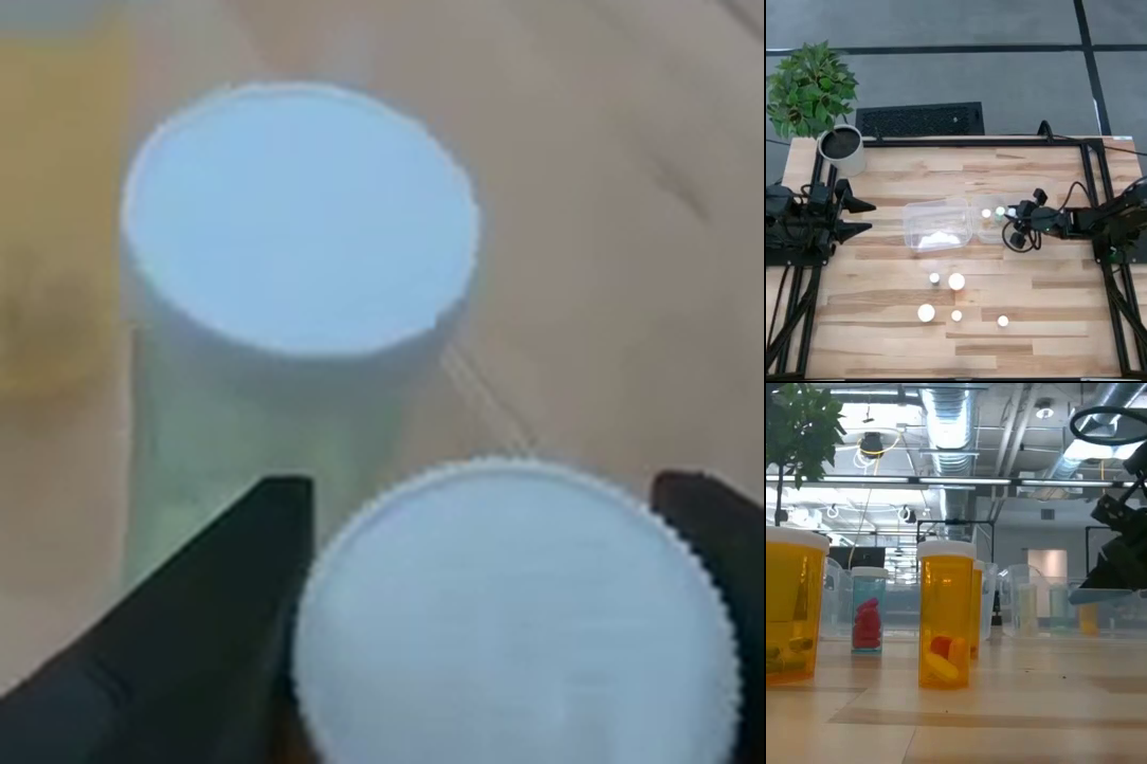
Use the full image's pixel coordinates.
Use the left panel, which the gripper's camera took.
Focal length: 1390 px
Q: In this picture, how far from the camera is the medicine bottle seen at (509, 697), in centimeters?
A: 8.4 cm
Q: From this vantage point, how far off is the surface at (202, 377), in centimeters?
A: 10.8 cm
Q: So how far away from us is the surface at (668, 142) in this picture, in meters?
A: 0.217 m
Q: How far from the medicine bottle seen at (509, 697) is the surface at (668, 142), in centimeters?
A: 14.9 cm
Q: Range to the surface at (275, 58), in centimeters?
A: 21.3 cm
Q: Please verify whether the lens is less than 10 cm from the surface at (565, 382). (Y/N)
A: N
